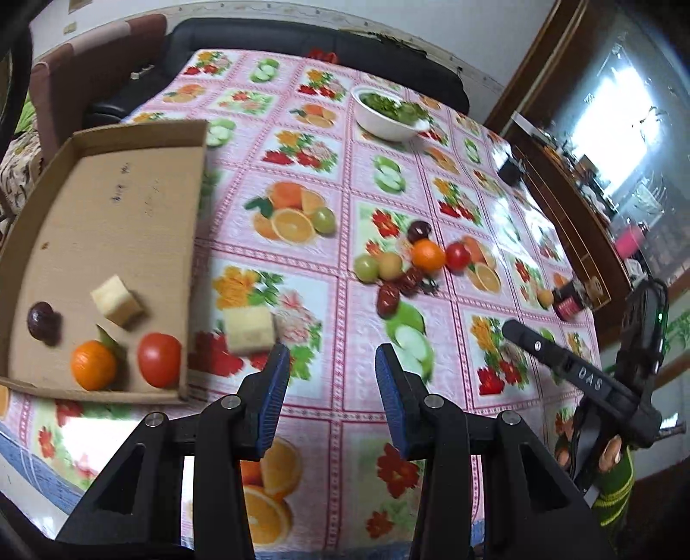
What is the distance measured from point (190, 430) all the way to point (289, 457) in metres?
0.101

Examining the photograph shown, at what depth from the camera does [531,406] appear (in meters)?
0.209

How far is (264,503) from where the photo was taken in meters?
0.117

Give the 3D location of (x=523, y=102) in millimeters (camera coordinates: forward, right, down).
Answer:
(1046, 1203, -1137)

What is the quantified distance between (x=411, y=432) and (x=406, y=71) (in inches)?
65.45

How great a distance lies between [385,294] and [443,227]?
0.547ft

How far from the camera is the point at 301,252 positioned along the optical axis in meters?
0.237

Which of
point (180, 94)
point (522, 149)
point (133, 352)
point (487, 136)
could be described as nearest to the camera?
point (133, 352)

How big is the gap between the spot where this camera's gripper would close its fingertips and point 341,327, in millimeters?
80

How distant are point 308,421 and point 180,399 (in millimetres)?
85

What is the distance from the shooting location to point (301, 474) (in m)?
0.137

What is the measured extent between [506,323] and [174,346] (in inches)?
9.55

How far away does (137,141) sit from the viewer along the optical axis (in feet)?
0.755

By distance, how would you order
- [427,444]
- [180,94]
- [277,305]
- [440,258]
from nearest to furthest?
[427,444] → [277,305] → [440,258] → [180,94]

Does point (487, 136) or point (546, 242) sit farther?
point (487, 136)

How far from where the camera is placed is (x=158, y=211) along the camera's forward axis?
0.677 ft

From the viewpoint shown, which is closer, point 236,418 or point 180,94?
point 236,418

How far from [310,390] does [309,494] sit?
2.95 inches

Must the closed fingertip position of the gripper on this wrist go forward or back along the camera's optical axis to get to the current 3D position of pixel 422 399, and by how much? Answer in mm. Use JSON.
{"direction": "back", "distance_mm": 51}

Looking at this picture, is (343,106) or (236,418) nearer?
(236,418)

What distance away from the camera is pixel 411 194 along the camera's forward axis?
1.110 feet

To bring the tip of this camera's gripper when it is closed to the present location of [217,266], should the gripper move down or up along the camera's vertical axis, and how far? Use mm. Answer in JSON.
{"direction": "up", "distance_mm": 48}

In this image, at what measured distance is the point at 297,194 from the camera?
0.276 meters

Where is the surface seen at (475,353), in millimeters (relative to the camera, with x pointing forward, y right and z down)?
(232, 143, 70)

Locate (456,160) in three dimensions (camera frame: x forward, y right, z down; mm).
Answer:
(468, 257, -253)

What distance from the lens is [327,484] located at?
0.446 feet

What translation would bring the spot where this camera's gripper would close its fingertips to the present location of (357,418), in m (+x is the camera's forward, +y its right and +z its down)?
(0.040, 0.018, 0.062)
